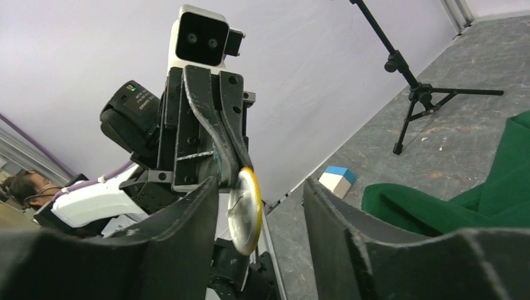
Which way, and how far, should the hand shift sideways to be centered on the soft green garment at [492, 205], in mm?
Just about 283 mm right.
How far is it, along the gripper's heading, from the fingertips to the soft green garment, in mm?
The soft green garment is 75 mm ahead.
